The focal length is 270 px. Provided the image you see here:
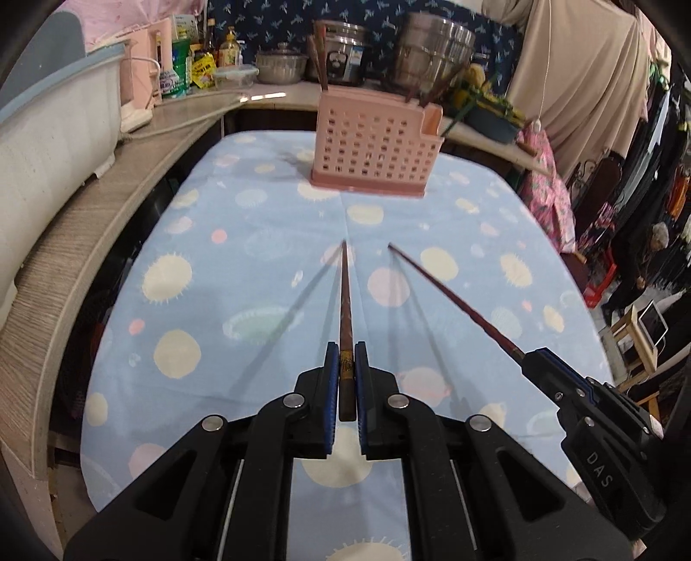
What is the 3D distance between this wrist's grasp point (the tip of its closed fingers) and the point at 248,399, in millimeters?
114

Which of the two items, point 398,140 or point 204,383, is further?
point 398,140

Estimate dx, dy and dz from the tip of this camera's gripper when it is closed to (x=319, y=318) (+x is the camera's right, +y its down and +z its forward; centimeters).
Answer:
(-2.5, 0.1, 11.5)

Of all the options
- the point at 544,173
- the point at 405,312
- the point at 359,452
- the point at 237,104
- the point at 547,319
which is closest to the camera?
the point at 359,452

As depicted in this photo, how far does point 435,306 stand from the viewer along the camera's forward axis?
275mm

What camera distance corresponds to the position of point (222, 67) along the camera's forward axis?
2.078 feet

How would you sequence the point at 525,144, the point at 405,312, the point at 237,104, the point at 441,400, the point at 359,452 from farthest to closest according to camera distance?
the point at 525,144, the point at 237,104, the point at 405,312, the point at 441,400, the point at 359,452

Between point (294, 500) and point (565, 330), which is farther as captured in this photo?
point (565, 330)

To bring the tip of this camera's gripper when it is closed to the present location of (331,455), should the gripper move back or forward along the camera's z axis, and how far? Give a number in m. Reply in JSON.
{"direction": "forward", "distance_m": 0.040}

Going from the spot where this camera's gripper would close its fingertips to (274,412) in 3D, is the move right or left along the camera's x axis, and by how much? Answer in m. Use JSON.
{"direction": "left", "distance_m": 0.021}

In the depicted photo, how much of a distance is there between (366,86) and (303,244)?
0.94 metres

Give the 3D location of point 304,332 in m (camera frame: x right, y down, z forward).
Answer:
(-0.038, 0.048, 0.234)

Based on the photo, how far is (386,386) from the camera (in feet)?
0.29

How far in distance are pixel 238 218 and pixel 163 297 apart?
0.452 feet

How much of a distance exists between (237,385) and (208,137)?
59.2 cm

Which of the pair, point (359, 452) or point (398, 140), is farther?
point (398, 140)

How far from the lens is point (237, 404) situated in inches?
7.17

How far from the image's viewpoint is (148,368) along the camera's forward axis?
179 millimetres

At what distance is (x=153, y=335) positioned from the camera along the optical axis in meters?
0.20

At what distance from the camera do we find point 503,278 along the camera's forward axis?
32.2 centimetres

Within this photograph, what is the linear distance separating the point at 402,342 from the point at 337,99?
0.29 metres

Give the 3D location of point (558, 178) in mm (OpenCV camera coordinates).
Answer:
(968, -463, 857)

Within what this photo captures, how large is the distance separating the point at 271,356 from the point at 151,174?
0.892ft

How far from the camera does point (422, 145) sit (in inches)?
13.38

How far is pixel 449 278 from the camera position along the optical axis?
304 millimetres

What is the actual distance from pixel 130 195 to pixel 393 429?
1.101 ft

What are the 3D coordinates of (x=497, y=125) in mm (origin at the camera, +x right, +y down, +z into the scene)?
(511, -524, 681)
